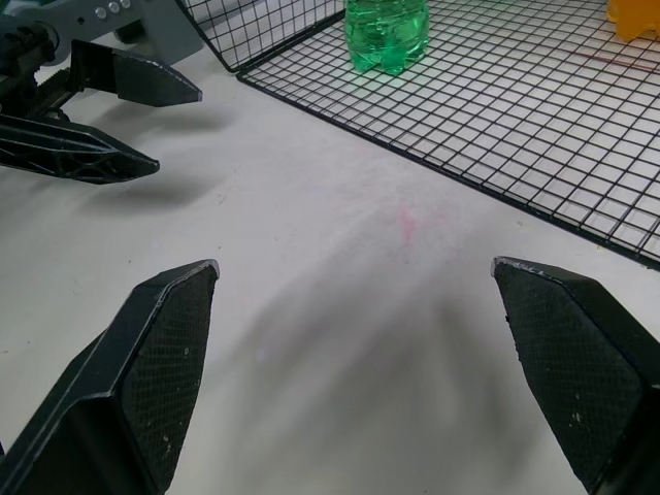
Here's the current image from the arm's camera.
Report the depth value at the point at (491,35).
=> 30.8 centimeters.
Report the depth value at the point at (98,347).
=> 6.3 centimeters.
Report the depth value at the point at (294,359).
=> 15.9 centimeters.
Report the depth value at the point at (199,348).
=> 8.9 centimeters.
